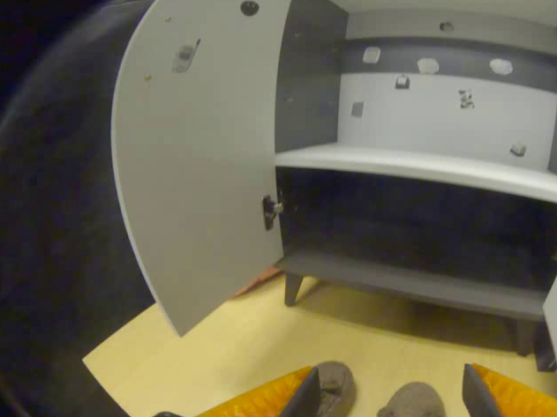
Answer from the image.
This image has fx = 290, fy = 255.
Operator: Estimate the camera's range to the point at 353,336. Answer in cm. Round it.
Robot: That's 40 cm.
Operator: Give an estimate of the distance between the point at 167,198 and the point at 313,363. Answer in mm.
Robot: 322 mm or so.
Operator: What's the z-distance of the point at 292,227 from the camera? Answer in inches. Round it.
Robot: Depth: 21 in.
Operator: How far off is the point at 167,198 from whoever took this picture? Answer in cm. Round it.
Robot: Depth: 31 cm.
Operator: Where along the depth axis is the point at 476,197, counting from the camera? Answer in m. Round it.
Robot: Looks like 0.48 m.
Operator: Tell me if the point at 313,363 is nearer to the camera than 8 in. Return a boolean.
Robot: false
